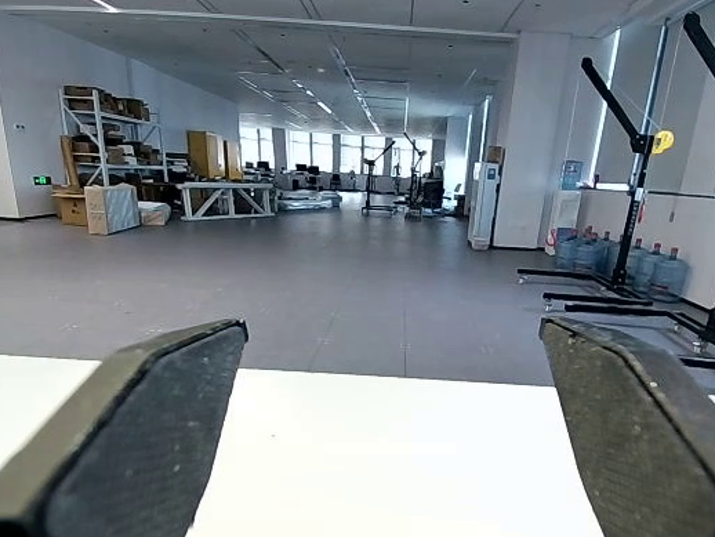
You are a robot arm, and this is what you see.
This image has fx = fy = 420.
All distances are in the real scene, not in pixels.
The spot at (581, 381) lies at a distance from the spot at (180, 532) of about 0.078 m.
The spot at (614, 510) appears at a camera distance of 0.063 m.
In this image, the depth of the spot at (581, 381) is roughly 0.075 m.
